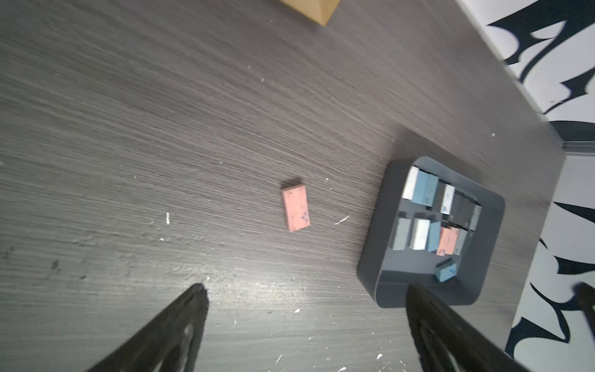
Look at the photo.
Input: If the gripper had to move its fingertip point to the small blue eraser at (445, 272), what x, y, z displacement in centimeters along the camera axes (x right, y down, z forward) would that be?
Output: (25.2, 10.4, 27.3)
